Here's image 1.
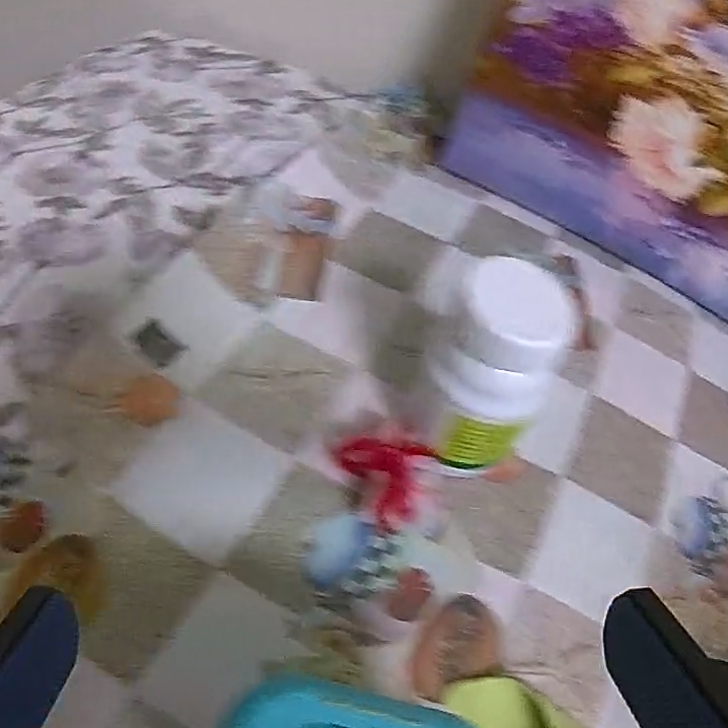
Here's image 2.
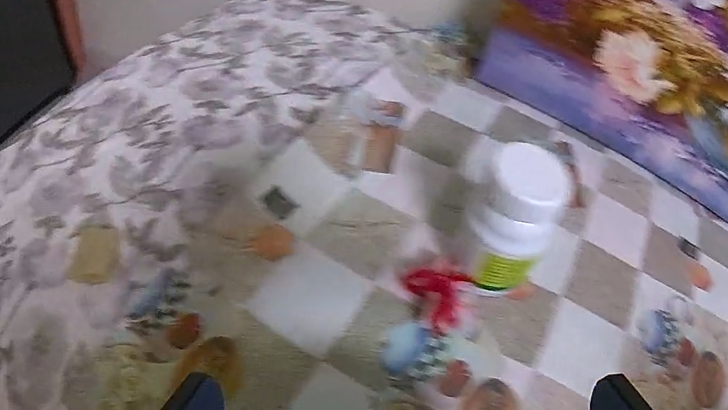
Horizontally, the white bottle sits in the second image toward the right.
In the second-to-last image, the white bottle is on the right.
